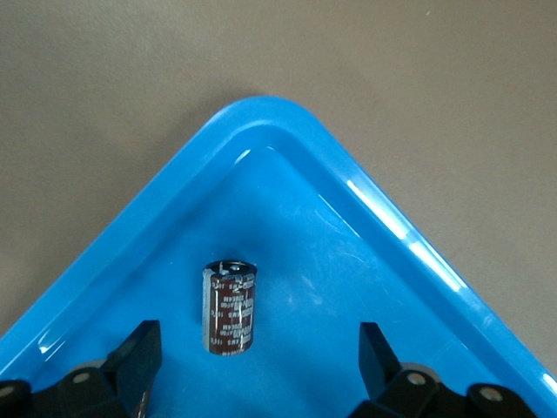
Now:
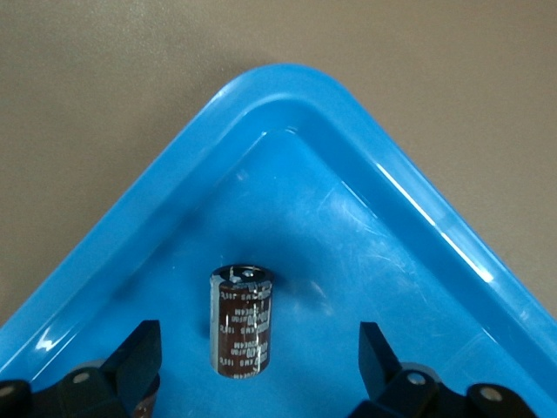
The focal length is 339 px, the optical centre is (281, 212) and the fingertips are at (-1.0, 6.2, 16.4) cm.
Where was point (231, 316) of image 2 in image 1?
[220, 303]
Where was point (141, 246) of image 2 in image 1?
[144, 244]
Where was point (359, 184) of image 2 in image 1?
[329, 195]
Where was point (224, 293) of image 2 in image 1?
[215, 284]
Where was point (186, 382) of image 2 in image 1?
[181, 362]
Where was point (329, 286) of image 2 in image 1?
[304, 278]
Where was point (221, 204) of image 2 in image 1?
[212, 208]
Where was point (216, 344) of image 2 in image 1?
[207, 326]
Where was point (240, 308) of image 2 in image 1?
[228, 296]
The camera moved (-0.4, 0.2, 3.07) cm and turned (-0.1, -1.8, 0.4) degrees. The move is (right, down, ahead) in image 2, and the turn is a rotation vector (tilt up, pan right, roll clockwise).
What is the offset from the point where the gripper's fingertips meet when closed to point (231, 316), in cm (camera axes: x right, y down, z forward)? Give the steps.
Same point in image 1: (220, 303)
Lens distortion: small
With the camera's turn undone = (220, 303) rotated by (0.1, 1.8, -0.4) degrees = (232, 302)
Shift in y = 302 - 316 = -14 px
Pixels from centre = 302 - 212 = 90 px
Depth = (focal length * move down - pixels from centre * move ahead) / shift = (339 * 0.2 - 90 * 3.07) / (-14) = (67.8 - 276.3) / (-14) = -208.5 / (-14) = 14.9 cm
Right of the camera = (x - centre x) * depth / focal length = (231 - 281) * 14.9 / 339 = -2.2 cm
Down from the camera = (y - centre y) * depth / focal length = (316 - 212) * 14.9 / 339 = 4.6 cm
Offset = (right, down, depth) - fingertips = (-2.2, 4.6, 14.9) - (-1.0, 6.2, 16.4) = (-1.2, -1.6, -1.5) cm
Between the fingers? maybe
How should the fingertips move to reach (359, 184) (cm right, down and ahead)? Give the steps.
Same point in image 1: (329, 195)
Lens distortion: small
With the camera's turn undone = (329, 195) rotated by (0.1, 1.8, -0.4) degrees = (340, 194)
Shift in x = 340 - 359 = -19 px
Pixels from centre = 340 - 281 = 59 px
Depth = (focal length * move right - pixels from centre * move ahead) / shift = (339 * (-0.4) - 59 * 3.07) / (-19) = (-135.6 - 181.13) / (-19) = -316.73 / (-19) = 16.7 cm
Right of the camera = (x - centre x) * depth / focal length = (359 - 281) * 16.7 / 339 = 3.8 cm
Down from the camera = (y - centre y) * depth / focal length = (184 - 212) * 16.7 / 339 = -1.4 cm
Offset = (right, down, depth) - fingertips = (3.8, -1.4, 16.7) - (-1.0, 6.2, 16.4) = (4.8, -7.6, 0.3) cm
Between the fingers? no
